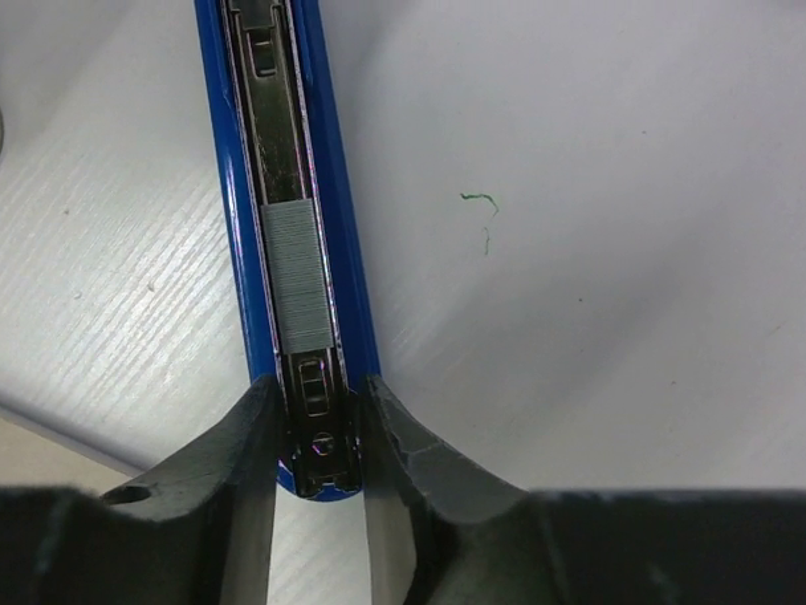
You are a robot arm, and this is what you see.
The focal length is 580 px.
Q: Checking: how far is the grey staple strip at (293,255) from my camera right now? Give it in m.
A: That's 0.138 m.
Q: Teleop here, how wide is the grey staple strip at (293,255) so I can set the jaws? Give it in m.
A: Best guess: 0.012 m.
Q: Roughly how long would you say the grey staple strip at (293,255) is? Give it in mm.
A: About 36 mm, I think.
